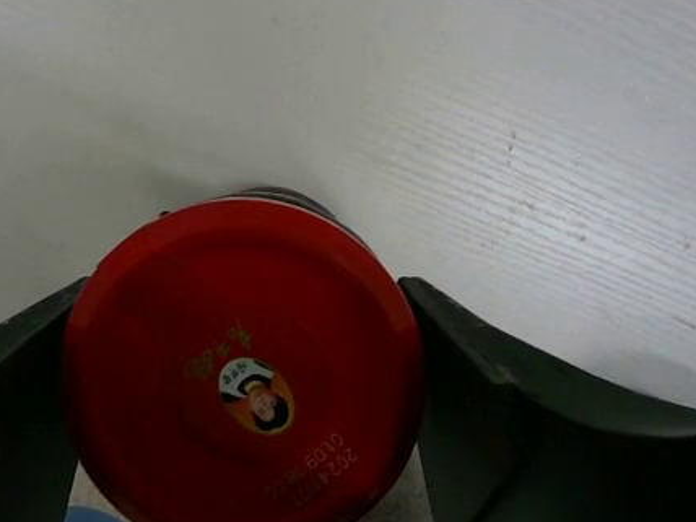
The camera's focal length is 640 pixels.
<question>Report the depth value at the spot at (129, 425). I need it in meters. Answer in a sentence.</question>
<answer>Measured from the camera, the spot at (129, 425) is 0.110 m away.</answer>
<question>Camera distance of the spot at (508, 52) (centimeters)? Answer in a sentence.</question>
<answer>The range from the camera to the spot at (508, 52) is 24.2 cm.</answer>
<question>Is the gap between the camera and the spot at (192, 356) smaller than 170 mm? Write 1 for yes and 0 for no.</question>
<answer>1</answer>
